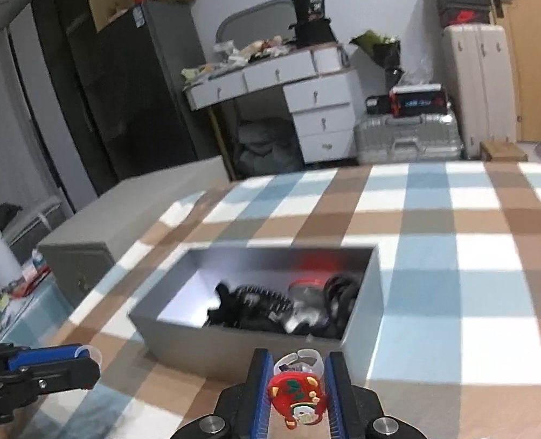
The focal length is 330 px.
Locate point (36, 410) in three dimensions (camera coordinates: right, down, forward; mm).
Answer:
(-264, 190, 251)

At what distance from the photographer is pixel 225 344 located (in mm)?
201

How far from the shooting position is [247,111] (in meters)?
2.284

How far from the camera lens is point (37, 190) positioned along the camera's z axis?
2.822 metres

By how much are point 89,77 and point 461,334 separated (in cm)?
274.0

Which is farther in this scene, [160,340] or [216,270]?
[216,270]

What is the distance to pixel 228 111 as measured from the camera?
230.0 centimetres

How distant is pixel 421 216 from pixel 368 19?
1.860m

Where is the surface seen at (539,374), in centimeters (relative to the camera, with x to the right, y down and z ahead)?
(17.7, 9.5, 14.7)

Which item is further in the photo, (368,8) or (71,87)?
(71,87)

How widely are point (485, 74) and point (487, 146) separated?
13.85 inches

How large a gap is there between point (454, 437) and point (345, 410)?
128 mm

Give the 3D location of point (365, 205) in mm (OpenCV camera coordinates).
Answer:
(126, -20, 436)

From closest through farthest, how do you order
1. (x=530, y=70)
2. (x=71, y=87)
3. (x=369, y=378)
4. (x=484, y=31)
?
1. (x=369, y=378)
2. (x=484, y=31)
3. (x=530, y=70)
4. (x=71, y=87)

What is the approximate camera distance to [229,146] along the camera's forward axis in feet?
7.296

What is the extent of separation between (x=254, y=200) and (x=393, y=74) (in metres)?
1.560

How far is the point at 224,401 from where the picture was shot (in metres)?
0.085

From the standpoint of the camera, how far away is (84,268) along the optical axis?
59.8cm

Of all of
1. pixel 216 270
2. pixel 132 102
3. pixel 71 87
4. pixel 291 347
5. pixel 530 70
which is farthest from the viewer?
pixel 71 87

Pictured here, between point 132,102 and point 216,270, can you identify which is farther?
point 132,102

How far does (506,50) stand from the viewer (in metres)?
1.095

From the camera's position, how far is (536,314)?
190mm

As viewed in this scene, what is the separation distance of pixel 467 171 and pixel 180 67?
1998mm
